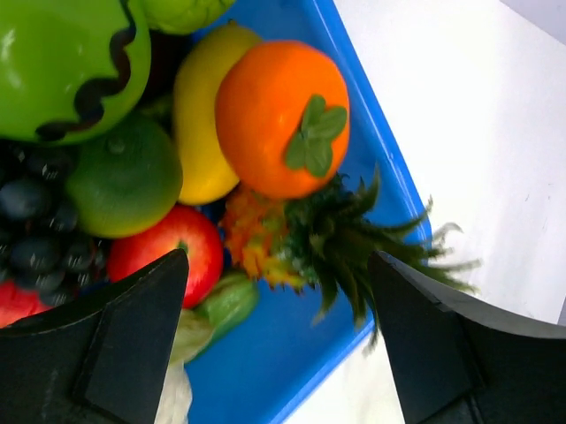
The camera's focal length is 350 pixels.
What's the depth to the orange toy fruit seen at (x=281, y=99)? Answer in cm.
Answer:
16.0 centimeters
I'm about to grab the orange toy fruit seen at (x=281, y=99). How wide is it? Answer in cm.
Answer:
7.1 centimeters
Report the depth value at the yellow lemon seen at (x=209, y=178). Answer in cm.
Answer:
22.9 centimeters
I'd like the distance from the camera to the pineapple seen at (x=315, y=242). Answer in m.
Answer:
0.182 meters
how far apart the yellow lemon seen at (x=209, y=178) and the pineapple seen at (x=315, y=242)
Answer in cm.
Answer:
9.0 centimeters
